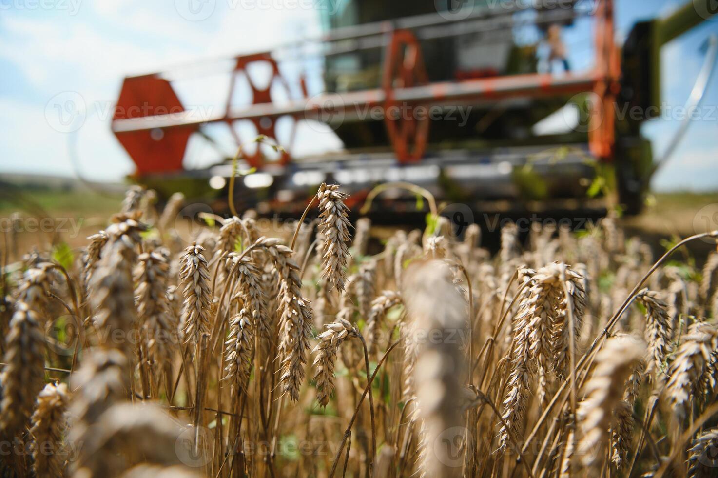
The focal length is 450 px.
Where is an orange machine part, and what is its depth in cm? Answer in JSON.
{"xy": [151, 140], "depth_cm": 421.7}
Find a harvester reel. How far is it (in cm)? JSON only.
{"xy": [400, 112], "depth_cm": 343.6}
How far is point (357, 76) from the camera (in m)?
5.333
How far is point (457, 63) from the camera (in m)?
5.312
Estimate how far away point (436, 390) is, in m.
0.858
